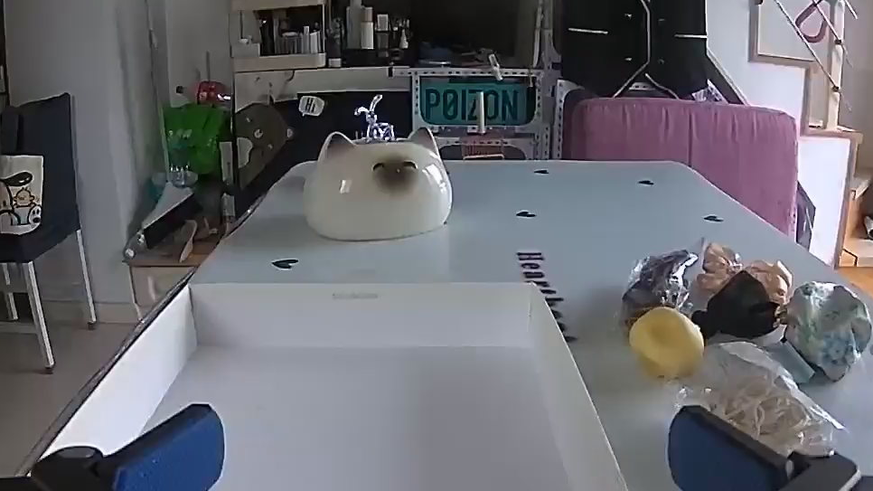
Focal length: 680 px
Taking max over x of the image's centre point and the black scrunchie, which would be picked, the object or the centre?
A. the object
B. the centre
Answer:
A
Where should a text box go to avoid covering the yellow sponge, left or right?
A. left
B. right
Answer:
A
